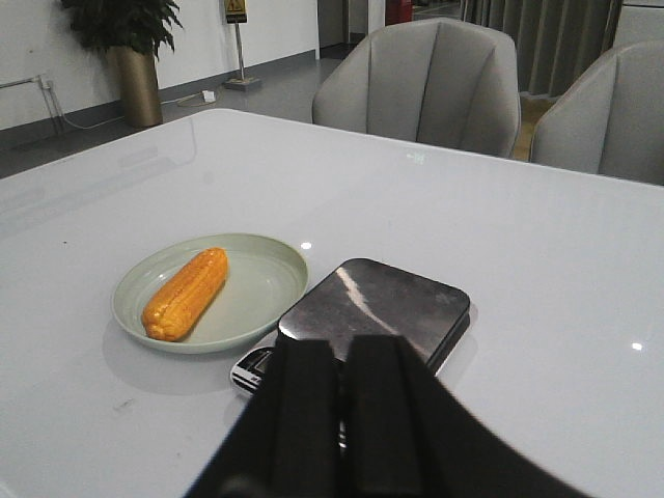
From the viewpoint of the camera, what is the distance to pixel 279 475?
0.236 ft

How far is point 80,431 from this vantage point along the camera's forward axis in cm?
40.1

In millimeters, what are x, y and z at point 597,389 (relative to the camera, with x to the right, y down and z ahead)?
(219, 125, 421)

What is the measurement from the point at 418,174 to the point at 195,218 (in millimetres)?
355

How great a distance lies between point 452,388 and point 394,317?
2.92 inches

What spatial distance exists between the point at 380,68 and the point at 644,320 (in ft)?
2.934

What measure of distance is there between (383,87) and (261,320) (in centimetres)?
88.1

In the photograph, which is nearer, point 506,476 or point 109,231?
point 506,476

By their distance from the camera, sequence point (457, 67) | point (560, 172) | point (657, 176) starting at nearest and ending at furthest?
point (560, 172) → point (657, 176) → point (457, 67)

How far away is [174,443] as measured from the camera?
38.9 cm

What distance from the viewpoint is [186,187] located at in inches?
31.74

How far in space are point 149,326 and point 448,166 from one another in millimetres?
565

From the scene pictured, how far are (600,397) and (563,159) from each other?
71.4 cm

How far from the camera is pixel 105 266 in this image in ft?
2.009

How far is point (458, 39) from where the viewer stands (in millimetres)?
1151

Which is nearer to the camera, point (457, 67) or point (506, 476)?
point (506, 476)

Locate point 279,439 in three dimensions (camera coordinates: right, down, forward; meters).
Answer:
(-0.008, 0.031, 0.079)

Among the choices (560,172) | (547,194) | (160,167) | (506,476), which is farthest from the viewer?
(160,167)

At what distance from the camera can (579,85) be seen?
39.71 inches

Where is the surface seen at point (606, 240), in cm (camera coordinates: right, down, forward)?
(33.8, 0.4, 62.7)

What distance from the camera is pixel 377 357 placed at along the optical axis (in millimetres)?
104

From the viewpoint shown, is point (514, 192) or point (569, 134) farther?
point (569, 134)

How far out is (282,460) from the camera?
75 millimetres
